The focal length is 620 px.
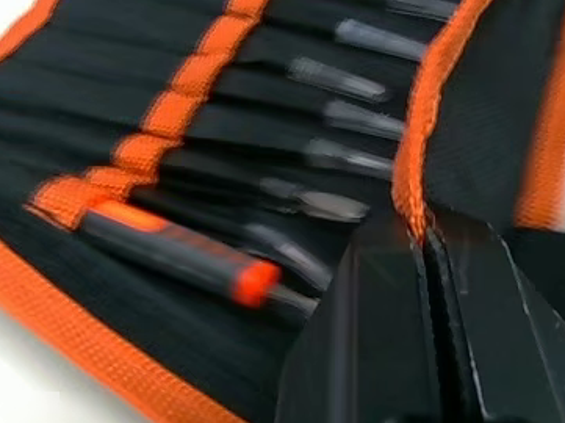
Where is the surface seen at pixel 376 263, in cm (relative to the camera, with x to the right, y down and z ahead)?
(1.1, 0.6, 7.2)

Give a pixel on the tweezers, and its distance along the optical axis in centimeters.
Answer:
[359,41], 16.2 centimeters

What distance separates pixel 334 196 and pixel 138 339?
5.1 cm

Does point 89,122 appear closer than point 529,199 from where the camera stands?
No

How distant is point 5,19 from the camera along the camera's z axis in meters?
0.184

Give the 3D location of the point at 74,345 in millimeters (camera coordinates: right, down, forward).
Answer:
(-38, 24, 120)

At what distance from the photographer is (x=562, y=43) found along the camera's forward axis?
149mm

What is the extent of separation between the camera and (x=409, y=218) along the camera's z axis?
8.8cm

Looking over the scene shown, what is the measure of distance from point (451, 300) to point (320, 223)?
7.2cm

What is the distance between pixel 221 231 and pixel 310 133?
0.032 metres

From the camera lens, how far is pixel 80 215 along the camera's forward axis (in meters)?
0.136

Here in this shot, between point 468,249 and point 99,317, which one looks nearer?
point 468,249

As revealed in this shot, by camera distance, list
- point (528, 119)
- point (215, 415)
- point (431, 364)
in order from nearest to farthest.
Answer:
1. point (431, 364)
2. point (215, 415)
3. point (528, 119)

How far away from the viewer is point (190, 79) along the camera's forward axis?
0.164m

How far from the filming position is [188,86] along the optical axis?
16.2 centimetres

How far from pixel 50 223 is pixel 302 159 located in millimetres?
56

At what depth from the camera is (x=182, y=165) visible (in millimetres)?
149

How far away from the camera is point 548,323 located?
64 mm
